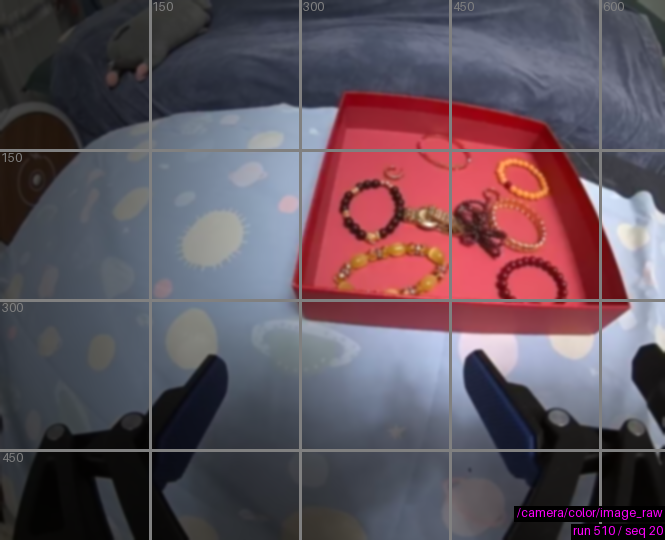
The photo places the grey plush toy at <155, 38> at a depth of 66.1 cm.
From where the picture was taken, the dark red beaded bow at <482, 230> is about 23.7 cm away.
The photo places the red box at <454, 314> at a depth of 17.7 cm.
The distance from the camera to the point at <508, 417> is 6.9 cm.
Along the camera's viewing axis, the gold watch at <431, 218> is 24.6 cm out.
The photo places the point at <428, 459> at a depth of 15.9 cm.
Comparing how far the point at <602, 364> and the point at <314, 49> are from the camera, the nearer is the point at <602, 364>.
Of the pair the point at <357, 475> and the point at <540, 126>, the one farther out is the point at <540, 126>.
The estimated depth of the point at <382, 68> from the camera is 64.5 cm.
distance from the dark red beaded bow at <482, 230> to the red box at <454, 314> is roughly 9.9 cm
